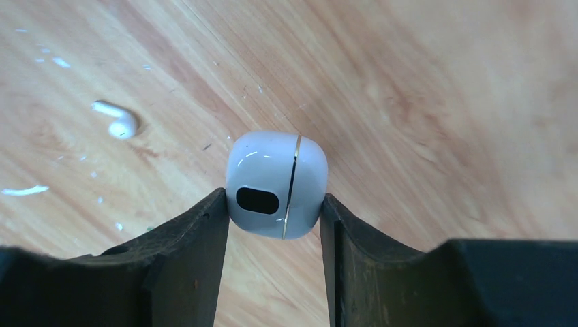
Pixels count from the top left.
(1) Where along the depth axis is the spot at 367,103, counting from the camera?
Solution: 20.0 cm
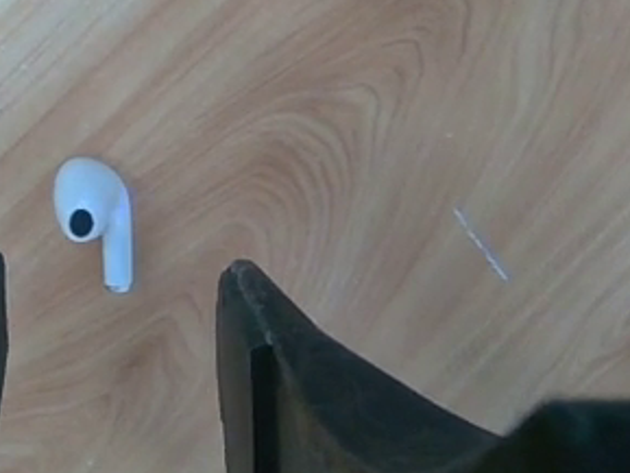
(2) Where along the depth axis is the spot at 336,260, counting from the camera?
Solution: 22.1 cm
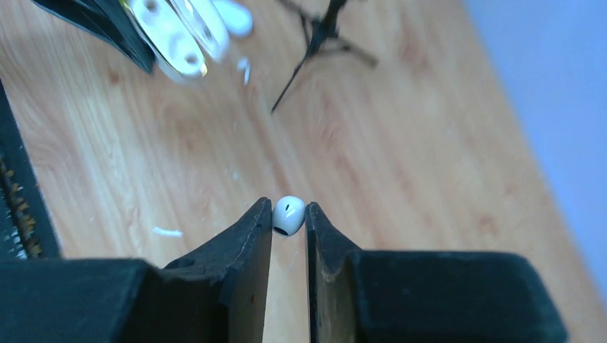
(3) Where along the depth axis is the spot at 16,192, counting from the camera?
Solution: 35.0 cm
